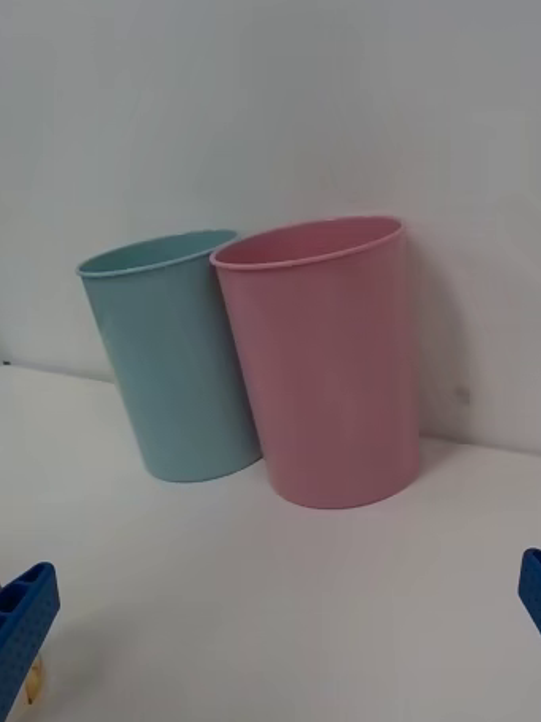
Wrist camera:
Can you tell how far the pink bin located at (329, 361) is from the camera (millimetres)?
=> About 494 mm.
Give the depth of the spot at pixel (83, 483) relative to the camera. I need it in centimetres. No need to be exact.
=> The depth is 67 cm.
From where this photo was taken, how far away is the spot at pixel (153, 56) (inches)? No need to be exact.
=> It's roughly 26 in from the lens.
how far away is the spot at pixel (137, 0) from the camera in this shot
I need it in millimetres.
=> The spot at pixel (137, 0) sits about 638 mm away.
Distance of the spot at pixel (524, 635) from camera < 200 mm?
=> no
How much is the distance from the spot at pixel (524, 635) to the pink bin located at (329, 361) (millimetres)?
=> It comes to 237 mm.
